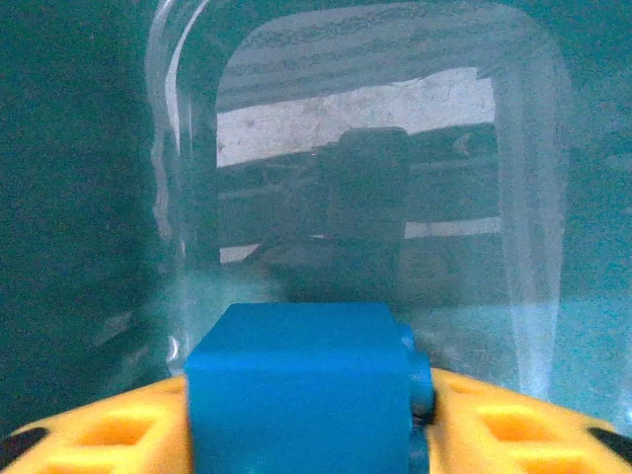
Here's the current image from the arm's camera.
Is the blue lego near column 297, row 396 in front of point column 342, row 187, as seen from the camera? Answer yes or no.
Yes.
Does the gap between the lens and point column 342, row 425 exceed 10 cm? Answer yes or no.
No.
